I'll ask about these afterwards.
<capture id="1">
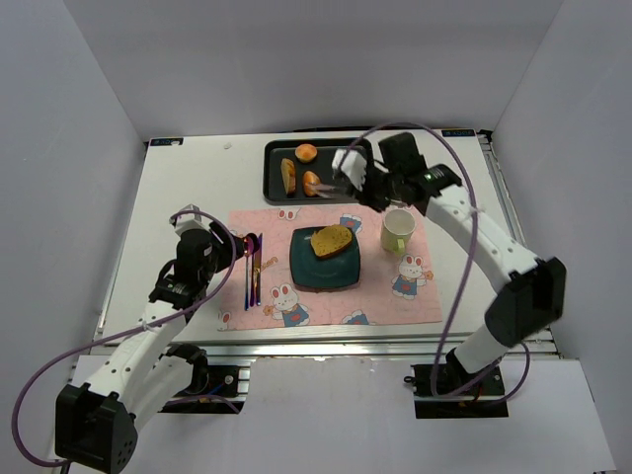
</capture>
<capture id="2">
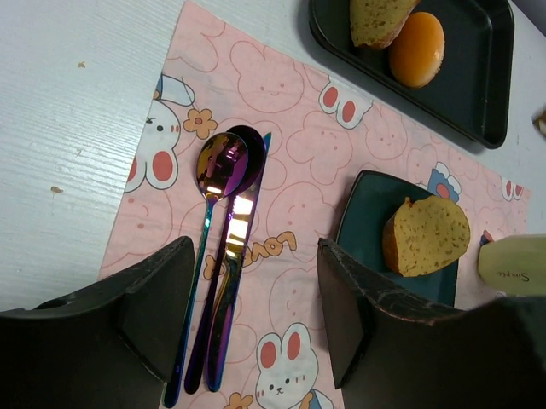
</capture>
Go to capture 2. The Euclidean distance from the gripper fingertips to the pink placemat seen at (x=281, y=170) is 16 centimeters.
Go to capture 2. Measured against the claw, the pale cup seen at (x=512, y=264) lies right.
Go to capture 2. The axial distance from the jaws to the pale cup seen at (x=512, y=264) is 12 centimeters.
